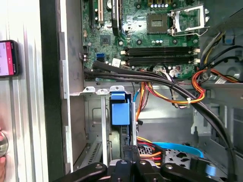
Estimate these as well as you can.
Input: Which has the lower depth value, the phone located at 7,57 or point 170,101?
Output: Point 170,101.
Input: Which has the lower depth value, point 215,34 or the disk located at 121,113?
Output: The disk located at 121,113.
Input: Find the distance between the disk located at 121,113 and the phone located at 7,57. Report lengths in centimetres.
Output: 30.8 cm.
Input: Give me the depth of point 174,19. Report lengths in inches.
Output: 12.2 in.
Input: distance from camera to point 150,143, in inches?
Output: 8.7 in.
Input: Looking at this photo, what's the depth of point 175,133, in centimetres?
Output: 34.3 cm.
